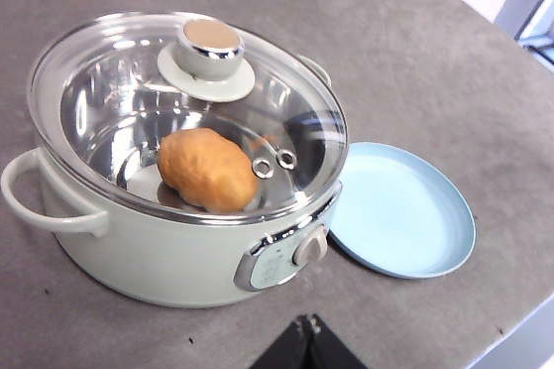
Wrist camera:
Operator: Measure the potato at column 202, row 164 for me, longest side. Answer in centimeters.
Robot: Maybe 9.0 centimeters.
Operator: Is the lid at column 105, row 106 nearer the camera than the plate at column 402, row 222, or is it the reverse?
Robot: Going with the lid.
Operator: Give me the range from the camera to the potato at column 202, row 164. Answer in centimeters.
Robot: About 36.6 centimeters.
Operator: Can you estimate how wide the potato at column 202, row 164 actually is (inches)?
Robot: Probably around 2.5 inches.
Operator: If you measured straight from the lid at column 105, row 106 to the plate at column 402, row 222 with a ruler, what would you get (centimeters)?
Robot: Close to 33.2 centimeters.
